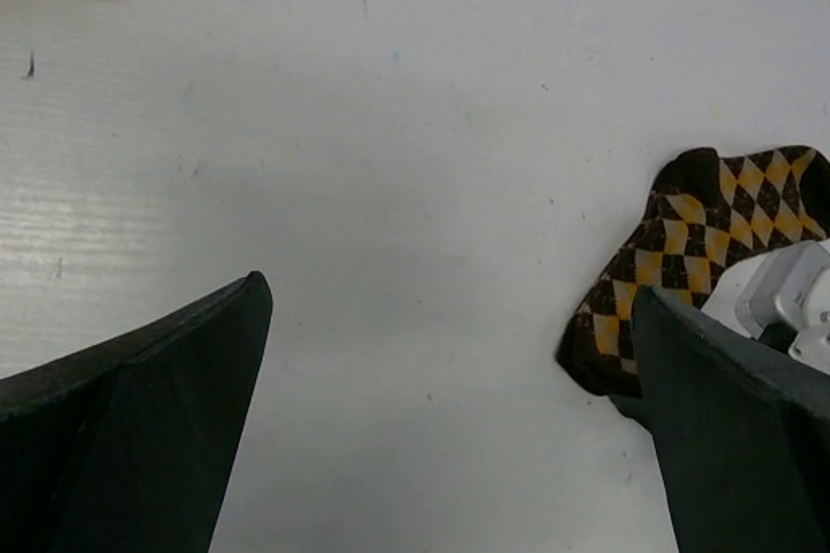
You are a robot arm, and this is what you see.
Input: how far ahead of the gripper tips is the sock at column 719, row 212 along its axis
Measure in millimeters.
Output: 217 mm
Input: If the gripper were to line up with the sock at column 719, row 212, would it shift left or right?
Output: right
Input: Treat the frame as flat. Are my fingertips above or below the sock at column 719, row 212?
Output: below
